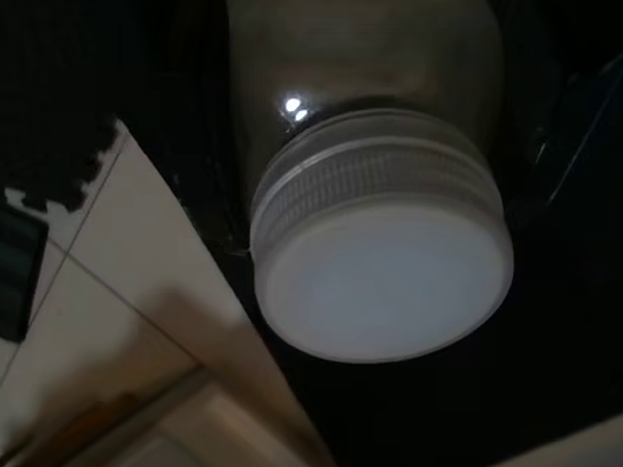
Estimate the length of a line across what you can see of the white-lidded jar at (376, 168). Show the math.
Actual size ≈ 3.2 cm
Edge pixels: (245, 175), (485, 163)
Size in pixels = √((485 − 245)² + (175 − 163)²) = 240 px
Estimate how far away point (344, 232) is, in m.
0.061
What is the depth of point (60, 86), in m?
0.635
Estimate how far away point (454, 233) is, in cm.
6.1
